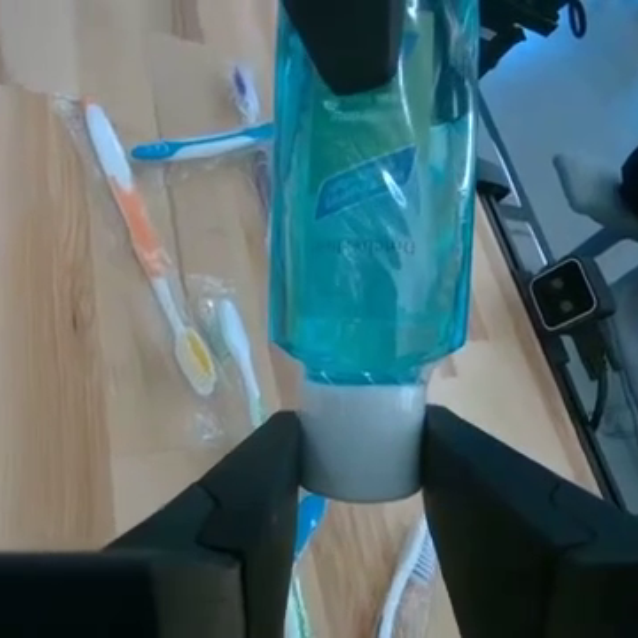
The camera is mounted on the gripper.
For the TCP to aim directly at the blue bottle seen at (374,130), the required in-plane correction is 0 mm to the right and 53 mm up.
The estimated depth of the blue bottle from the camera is 94 mm.
